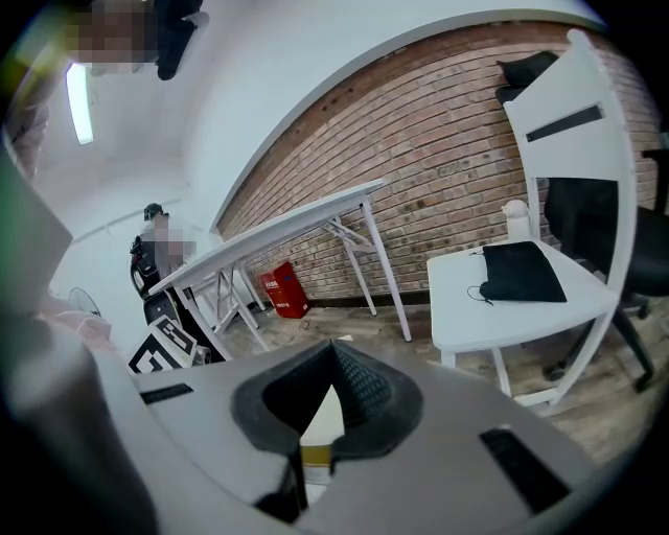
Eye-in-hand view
From this vantage point, how far off is the surface at (x=199, y=288)? A rough figure will do.

approx. 132cm

How far away from the viewer does the surface at (x=222, y=188) sit? A rough figure will do.

approx. 136cm

The surface at (x=353, y=280): more than 80cm from the lens or not?

yes

Check: the surface at (x=343, y=215) nearer than 50cm to camera?

no

Estimate the distance from the camera to the surface at (x=374, y=262). A rough figure will do.

approx. 100cm

Distance between the surface at (x=353, y=280) and the surface at (x=407, y=280) please
A rough figure will do.

approx. 38cm

